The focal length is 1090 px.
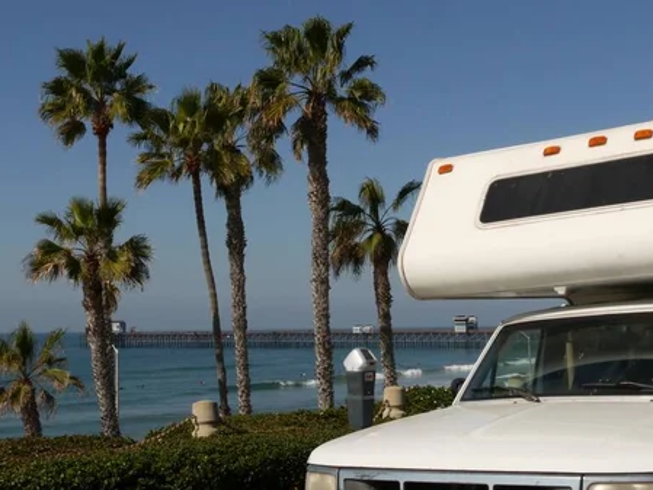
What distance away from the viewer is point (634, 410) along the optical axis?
17.5 feet

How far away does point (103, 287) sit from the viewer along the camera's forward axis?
26430 millimetres

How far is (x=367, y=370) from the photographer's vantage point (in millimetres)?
8934

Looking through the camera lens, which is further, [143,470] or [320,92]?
[320,92]

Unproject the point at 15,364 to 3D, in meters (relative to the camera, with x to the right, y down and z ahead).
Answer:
(-7.50, 2.87, 26.39)

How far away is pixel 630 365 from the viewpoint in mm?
5960

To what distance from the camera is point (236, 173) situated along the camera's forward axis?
27156mm

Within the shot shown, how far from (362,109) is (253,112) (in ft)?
9.15

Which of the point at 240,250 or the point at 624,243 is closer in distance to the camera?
the point at 624,243

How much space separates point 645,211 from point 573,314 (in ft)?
2.47

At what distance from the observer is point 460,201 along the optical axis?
7.01 metres

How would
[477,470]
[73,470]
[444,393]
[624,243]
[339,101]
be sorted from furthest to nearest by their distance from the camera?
[339,101]
[444,393]
[73,470]
[624,243]
[477,470]

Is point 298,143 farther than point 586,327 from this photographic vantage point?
Yes

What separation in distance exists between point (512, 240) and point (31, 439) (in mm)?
13554

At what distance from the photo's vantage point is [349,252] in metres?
31.6

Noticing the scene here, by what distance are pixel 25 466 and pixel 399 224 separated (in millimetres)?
22180

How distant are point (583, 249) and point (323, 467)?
2021 millimetres

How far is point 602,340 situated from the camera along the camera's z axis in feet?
20.2

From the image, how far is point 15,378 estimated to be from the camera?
26.8m

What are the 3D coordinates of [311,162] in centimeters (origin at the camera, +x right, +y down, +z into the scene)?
(-34, -195, 2574)

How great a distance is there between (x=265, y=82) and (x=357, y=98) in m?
2.16

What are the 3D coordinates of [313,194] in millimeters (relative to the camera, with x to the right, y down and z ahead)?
(-310, -1207, 25881)

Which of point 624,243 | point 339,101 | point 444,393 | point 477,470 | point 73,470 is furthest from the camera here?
point 339,101
